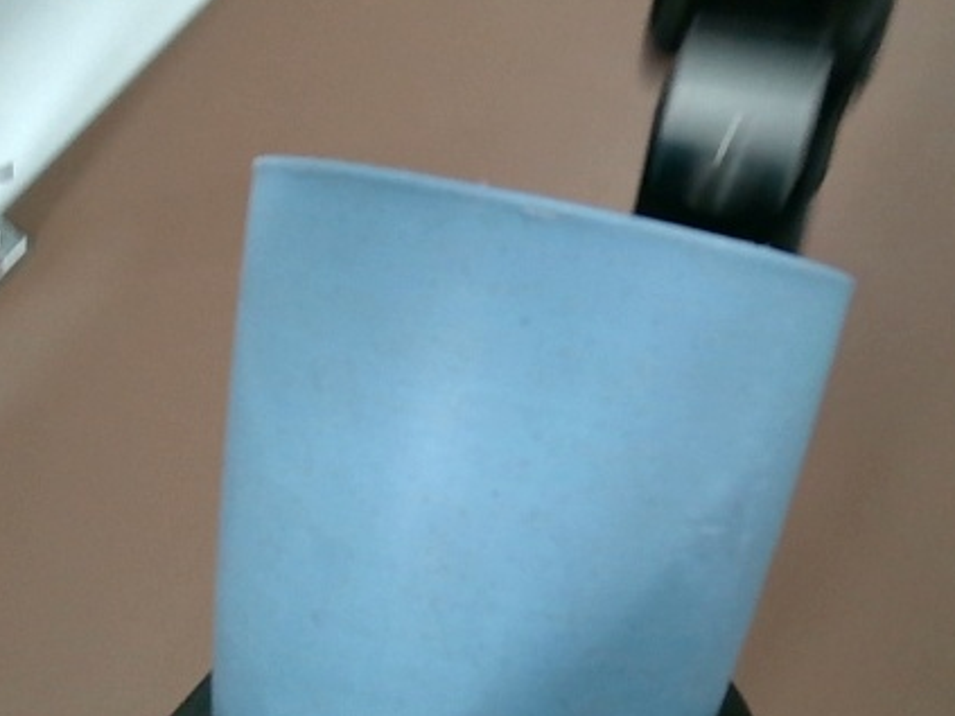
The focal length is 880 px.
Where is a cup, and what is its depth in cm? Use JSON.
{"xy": [522, 416], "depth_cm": 9.9}
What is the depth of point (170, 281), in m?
0.62
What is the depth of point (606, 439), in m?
0.10
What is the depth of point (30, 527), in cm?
57.4
